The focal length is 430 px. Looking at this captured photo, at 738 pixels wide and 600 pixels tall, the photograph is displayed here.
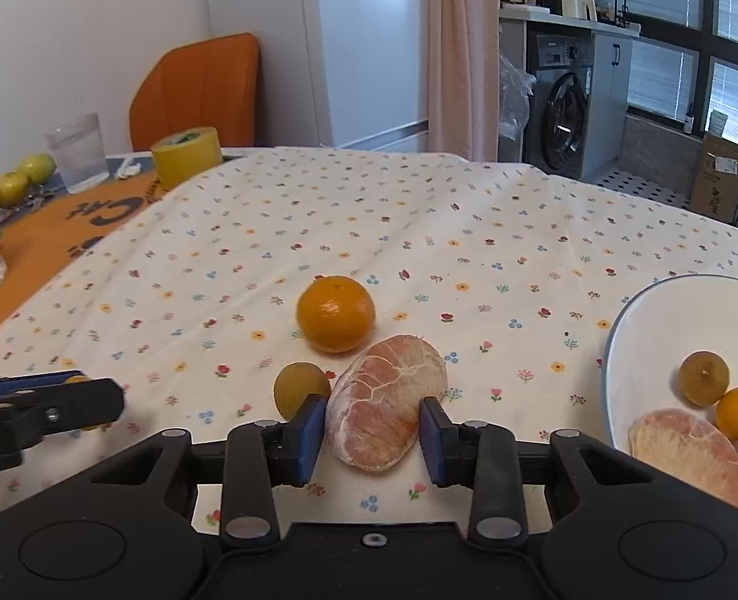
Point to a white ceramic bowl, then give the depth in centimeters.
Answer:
(706, 297), 17.7 centimeters

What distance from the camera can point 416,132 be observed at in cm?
107.6

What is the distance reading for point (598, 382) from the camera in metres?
0.185

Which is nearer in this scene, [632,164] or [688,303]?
[688,303]

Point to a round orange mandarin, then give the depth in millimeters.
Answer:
(335, 314), 202 millimeters

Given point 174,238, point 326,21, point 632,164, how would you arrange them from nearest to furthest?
1. point 174,238
2. point 326,21
3. point 632,164

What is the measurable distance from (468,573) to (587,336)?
0.639 feet

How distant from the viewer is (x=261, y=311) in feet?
0.802

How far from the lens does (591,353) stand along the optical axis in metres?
0.201

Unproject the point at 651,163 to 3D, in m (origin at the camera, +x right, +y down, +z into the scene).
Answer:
(1.693, -0.825, 2.061)

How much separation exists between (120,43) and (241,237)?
1.060 meters

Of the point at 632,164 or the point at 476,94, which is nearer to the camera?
the point at 476,94

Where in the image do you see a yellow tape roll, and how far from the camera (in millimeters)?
(188, 157), 410 millimeters

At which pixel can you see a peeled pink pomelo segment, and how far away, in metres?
[388, 401], 0.137 metres

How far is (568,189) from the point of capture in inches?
13.95

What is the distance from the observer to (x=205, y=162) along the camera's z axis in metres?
0.424

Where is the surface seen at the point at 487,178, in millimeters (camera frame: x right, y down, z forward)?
(104, -108, 357)

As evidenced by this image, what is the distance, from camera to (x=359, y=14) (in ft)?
2.578

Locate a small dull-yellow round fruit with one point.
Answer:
[301, 387]

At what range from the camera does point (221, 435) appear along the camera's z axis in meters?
0.178

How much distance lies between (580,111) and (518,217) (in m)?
1.723

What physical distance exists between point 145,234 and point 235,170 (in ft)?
0.477
